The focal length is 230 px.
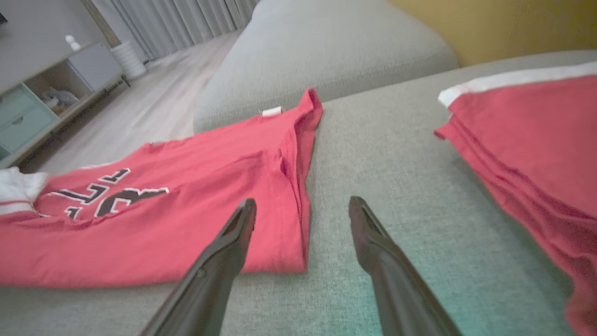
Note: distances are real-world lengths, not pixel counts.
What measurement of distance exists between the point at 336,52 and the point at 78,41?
10.710 ft

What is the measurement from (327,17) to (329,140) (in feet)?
1.86

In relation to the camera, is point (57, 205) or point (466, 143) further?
point (57, 205)

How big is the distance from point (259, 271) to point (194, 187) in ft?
0.32

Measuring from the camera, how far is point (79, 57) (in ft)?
6.35

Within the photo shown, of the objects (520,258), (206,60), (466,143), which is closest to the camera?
(520,258)

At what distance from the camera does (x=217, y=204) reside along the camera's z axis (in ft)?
0.60

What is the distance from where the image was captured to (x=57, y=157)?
1623 millimetres

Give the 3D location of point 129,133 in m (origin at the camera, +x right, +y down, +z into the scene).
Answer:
(-1.105, -0.346, 1.479)

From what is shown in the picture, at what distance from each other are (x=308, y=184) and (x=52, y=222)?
26.6 cm

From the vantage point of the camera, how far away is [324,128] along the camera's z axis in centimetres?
24.0

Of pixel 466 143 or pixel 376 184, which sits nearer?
pixel 466 143

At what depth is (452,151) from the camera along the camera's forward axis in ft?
0.56

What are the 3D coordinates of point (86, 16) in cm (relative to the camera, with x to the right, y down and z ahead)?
(-235.6, -189.0, 238.3)

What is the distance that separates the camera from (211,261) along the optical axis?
74 millimetres

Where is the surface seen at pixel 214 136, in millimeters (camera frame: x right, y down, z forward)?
(-111, -65, 301)

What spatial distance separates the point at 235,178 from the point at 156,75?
2.96m

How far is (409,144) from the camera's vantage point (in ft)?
0.61

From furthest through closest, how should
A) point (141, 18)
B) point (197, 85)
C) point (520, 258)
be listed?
point (141, 18), point (197, 85), point (520, 258)

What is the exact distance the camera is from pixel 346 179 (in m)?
0.18

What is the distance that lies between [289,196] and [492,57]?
457mm

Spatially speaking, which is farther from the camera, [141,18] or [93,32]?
[141,18]

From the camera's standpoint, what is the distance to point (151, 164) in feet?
0.91
